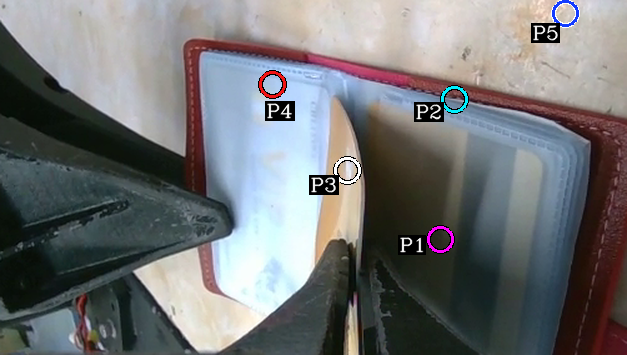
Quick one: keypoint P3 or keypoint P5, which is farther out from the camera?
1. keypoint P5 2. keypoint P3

2

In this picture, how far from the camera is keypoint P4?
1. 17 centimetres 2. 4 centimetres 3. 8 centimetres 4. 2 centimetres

1

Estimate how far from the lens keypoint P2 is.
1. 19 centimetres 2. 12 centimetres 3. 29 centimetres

2

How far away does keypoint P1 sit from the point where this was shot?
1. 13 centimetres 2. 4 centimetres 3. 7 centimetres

1

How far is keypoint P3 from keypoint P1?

3 centimetres

